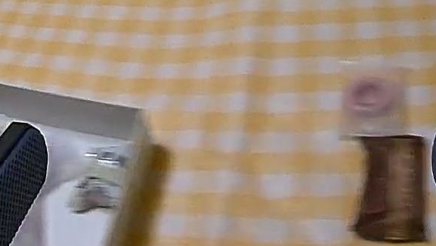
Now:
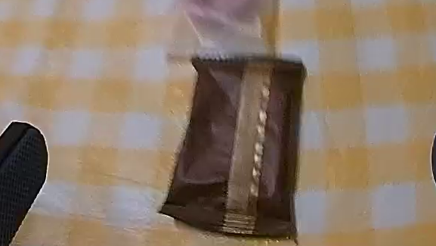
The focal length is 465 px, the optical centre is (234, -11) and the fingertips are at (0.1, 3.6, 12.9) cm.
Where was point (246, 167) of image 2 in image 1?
[397, 201]
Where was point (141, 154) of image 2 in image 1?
[332, 199]
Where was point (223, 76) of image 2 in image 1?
[379, 148]
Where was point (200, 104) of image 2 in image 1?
[369, 166]
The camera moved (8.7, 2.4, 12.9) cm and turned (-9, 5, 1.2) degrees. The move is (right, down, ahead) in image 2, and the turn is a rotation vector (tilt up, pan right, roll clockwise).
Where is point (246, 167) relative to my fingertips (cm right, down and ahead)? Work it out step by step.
Match in image 1: (397, 201)
Lens distortion: too large to triangulate
Depth ≈ 18.5 cm
Right of the camera ≈ 0.5 cm
Down from the camera ≈ 7.4 cm
From the fingertips = (right, down, depth) − fingertips = (0.5, 7.4, 18.5) − (0.1, 3.6, 12.9) = (0.4, 3.8, 5.6) cm
Would the fingertips close on that exact spot? no
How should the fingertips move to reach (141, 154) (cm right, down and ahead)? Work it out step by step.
Match in image 1: (332, 199)
Lens distortion: too large to triangulate
Depth ≈ 20.4 cm
Right of the camera ≈ -4.3 cm
Down from the camera ≈ 7.7 cm
From the fingertips = (right, down, depth) − fingertips = (-4.3, 7.7, 20.4) − (0.1, 3.6, 12.9) = (-4.4, 4.1, 7.5) cm
Would the fingertips close on that exact spot? no
